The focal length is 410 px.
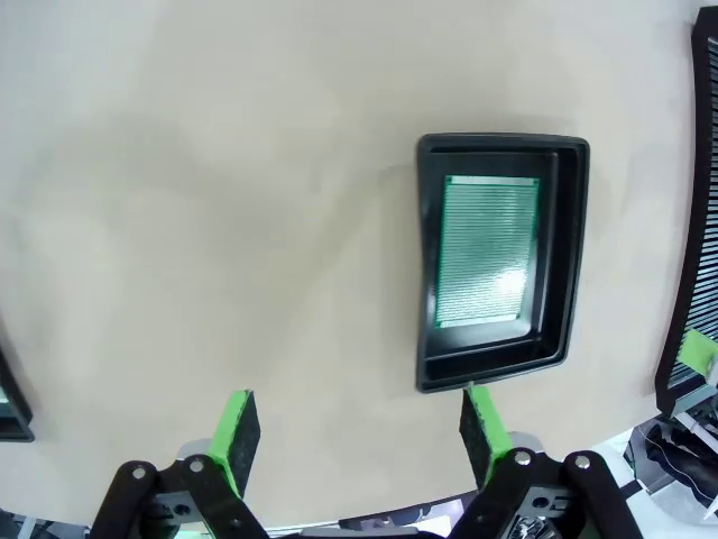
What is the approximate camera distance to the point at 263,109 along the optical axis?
244mm

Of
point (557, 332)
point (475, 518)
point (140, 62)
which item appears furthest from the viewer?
point (557, 332)

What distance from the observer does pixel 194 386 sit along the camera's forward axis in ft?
0.998

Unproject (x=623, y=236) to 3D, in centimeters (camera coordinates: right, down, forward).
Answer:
(24.9, -3.6, 32.4)

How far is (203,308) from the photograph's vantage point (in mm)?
283

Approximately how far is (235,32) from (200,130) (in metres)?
0.070

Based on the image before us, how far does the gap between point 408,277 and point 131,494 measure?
0.243 meters

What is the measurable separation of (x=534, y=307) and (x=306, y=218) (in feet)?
0.680

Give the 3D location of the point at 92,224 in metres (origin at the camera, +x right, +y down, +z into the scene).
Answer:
(-0.193, -0.037, 0.247)

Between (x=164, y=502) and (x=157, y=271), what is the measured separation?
204 millimetres

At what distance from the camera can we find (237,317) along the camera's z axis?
11.42 inches

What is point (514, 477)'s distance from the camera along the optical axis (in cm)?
9.8

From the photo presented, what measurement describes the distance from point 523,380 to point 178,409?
31.6 cm

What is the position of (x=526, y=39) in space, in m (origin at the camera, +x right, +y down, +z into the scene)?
(0.127, -0.177, 0.252)

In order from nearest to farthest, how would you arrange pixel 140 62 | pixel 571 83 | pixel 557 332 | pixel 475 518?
pixel 475 518
pixel 140 62
pixel 571 83
pixel 557 332

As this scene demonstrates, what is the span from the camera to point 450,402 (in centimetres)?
35.2

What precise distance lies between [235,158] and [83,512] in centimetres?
44.7

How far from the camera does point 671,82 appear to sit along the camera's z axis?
0.912 ft

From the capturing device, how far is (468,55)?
0.824 feet

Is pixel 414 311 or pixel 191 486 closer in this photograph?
pixel 191 486

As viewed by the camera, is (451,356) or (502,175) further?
(451,356)

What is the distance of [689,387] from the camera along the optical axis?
1.240 feet

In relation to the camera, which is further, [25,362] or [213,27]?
[25,362]
